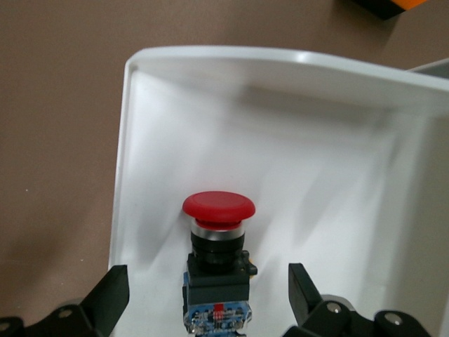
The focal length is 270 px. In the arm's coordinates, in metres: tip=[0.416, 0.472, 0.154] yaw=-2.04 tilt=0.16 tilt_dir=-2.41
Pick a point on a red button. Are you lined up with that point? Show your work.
Red button: pixel (218, 262)
Going straight down, the gripper lands at: (208, 268)
Error right in the image: about 0.005 m
Error up in the image: about 0.009 m
Image right, in the arm's axes = (cos(yaw), sin(yaw)) = (cos(-2.04), sin(-2.04)) = (-0.452, -0.892)
Image up, in the arm's axes = (-sin(yaw), cos(yaw)) = (0.892, -0.452)
Move = error right * image right + error up * image up = 0.005 * (-0.452, -0.892) + 0.009 * (0.892, -0.452) = (0.006, -0.009) m
Goal = tip + move = (0.416, 0.472) + (0.006, -0.009) = (0.422, 0.463) m
Distance to move = sqrt(0.006^2 + (-0.009)^2) = 0.011 m
Lined up (within 0.02 m)? 0.011 < 0.02, so yes
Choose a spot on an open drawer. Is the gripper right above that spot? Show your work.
Open drawer: pixel (140, 154)
Going straight down, the gripper lands at: (208, 268)
Error right in the image: about -0.036 m
Error up in the image: about 0.069 m
Image right, in the arm's axes = (cos(yaw), sin(yaw)) = (cos(-2.04), sin(-2.04)) = (-0.452, -0.892)
Image up, in the arm's axes = (-sin(yaw), cos(yaw)) = (0.892, -0.452)
Move = error right * image right + error up * image up = -0.036 * (-0.452, -0.892) + 0.069 * (0.892, -0.452) = (0.078, 0.001) m
Goal = tip + move = (0.416, 0.472) + (0.078, 0.001) = (0.494, 0.473) m
Distance to move = sqrt(0.078^2 + 0.001^2) = 0.078 m
Lined up (within 0.02 m)? 0.078 >= 0.02, so no
